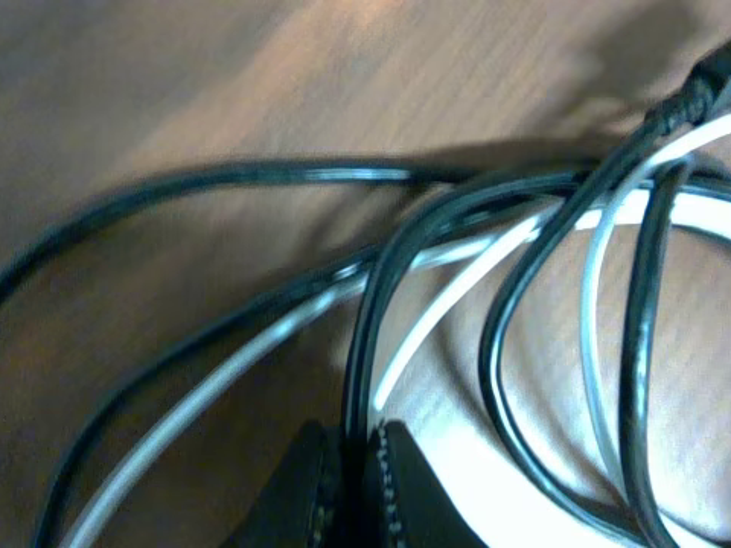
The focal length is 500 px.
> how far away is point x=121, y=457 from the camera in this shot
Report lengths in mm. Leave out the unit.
96
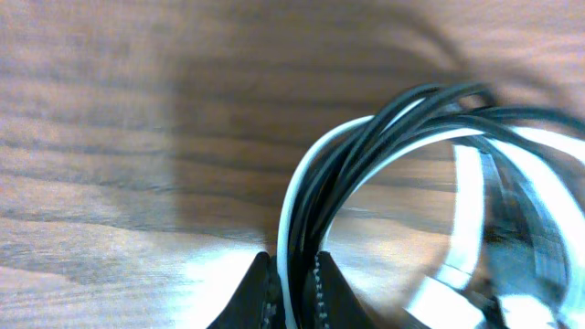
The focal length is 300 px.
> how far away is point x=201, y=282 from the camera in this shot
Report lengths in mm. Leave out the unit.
114
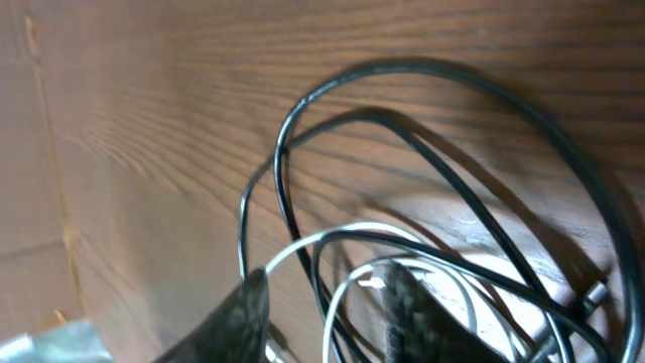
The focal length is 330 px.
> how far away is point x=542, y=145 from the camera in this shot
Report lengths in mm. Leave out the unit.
109
